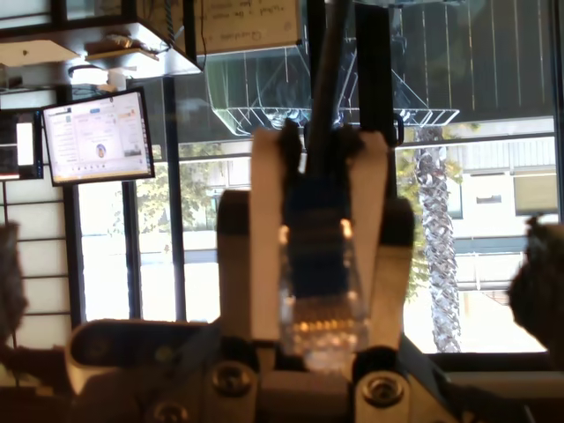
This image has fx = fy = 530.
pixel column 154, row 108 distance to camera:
265.0 centimetres
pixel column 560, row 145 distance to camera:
235.8 centimetres
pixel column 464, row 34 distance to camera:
256.1 centimetres
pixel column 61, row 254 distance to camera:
233.8 centimetres
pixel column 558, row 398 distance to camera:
229.1 centimetres
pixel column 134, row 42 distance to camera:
167.8 centimetres
